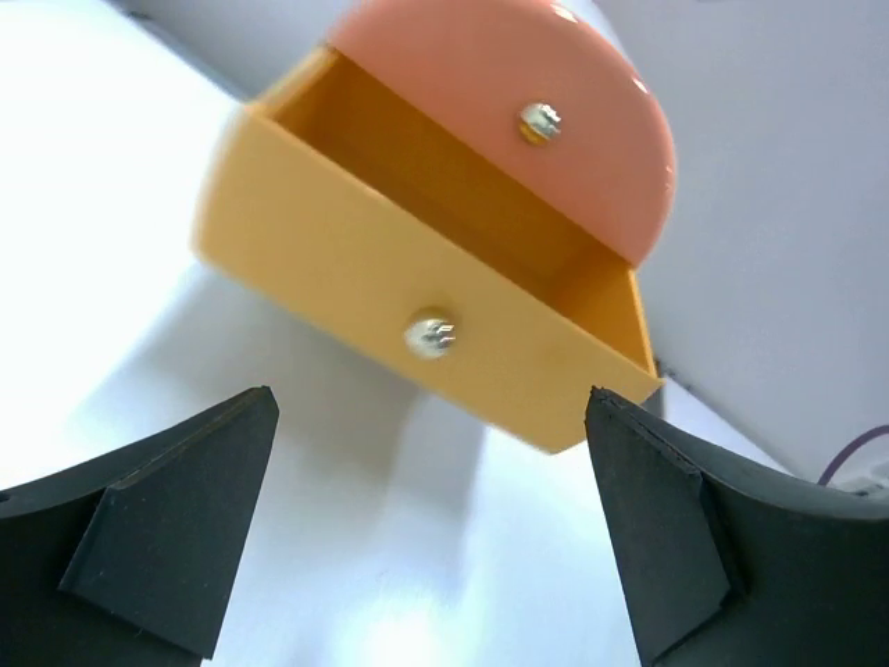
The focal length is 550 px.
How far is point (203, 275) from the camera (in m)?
0.367
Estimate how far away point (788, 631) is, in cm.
6.5
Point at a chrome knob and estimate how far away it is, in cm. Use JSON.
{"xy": [538, 118], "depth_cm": 27.6}
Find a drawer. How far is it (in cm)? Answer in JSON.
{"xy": [347, 207], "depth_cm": 22.3}
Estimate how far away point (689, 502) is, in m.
0.086
